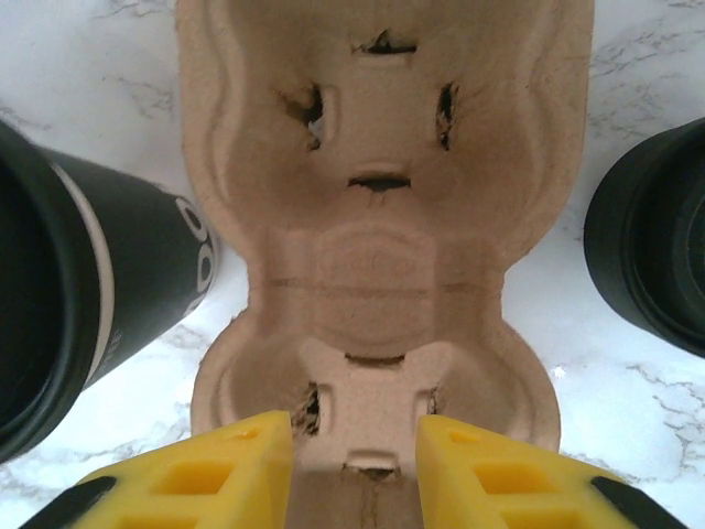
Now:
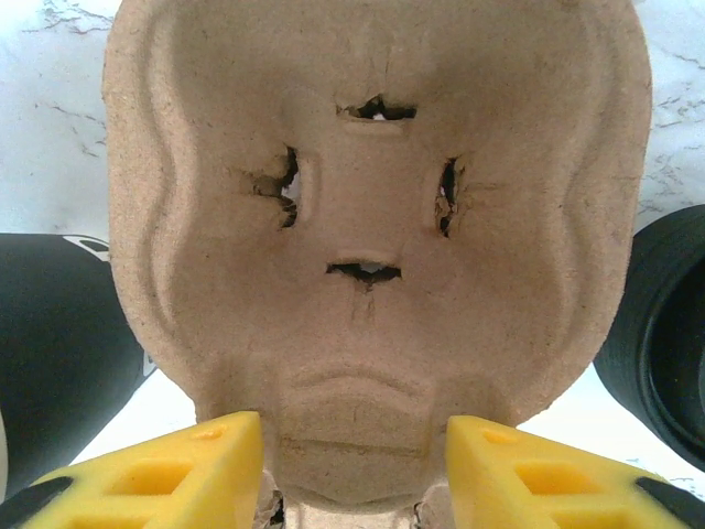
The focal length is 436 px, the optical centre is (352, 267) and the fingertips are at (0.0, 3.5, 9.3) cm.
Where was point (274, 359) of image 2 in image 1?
[308, 231]
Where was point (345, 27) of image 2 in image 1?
out of view
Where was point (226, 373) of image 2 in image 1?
[270, 243]
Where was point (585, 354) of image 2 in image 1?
[555, 204]
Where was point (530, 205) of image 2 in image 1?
[505, 92]
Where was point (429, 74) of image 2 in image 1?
[424, 8]
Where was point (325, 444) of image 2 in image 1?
[350, 289]
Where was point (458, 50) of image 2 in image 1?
out of view
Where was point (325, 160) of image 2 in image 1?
[343, 92]
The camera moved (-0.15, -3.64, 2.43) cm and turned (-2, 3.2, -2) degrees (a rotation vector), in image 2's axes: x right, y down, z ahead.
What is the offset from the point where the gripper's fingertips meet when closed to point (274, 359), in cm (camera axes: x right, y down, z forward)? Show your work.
Same point in image 1: (308, 231)
Lens distortion: small
Corrected for the turn = (308, 231) rotated by (2, -3.2, 2) degrees = (285, 213)
Parallax in y = 213 - 359 = -146 px
Pixels from centre = 213 - 267 = -54 px
Depth = (focal length · move down - pixels from centre · move ahead) / parallax = (436 · (-3.64) - (-54) · 2.43) / (-146) = (-1587.04 - (-131.22)) / (-146) = -1455.82 / (-146) = 10.0 cm
Right of the camera = (x - centre x) · depth / focal length = (274 - 352) · 10.0 / 436 = -1.8 cm
Down from the camera = (y - centre y) · depth / focal length = (359 - 267) · 10.0 / 436 = 2.1 cm
Offset = (right, down, depth) - fingertips = (-1.8, 2.1, 10.0) - (0.0, 3.5, 9.3) = (-1.8, -1.4, 0.7) cm
Is that point where the fingertips would close? maybe
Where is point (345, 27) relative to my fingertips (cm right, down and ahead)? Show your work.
Same point in image 1: out of view, so can't triangulate
Depth ≈ 9.3 cm
Right of the camera = (x - centre x) · depth / focal length = (345 - 352) · 9.3 / 436 = -0.1 cm
Down from the camera = (y - centre y) · depth / focal length = (27 - 267) · 9.3 / 436 = -5.1 cm
Offset = (right, down, depth) - fingertips = (-0.1, -5.1, 9.3) - (0.0, 3.5, 9.3) = (-0.1, -8.6, 0.0) cm
Is that point where the fingertips would close? no
